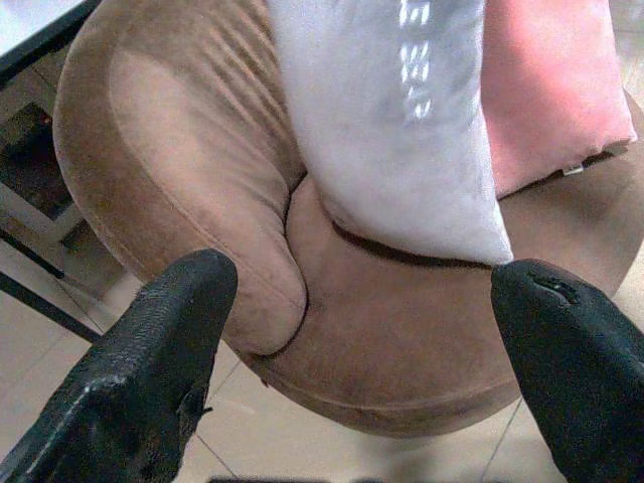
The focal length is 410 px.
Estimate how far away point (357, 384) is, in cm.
50.0
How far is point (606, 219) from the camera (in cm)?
51.8
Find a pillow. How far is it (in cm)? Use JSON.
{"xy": [380, 74], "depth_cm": 33.6}
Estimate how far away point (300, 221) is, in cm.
65.4
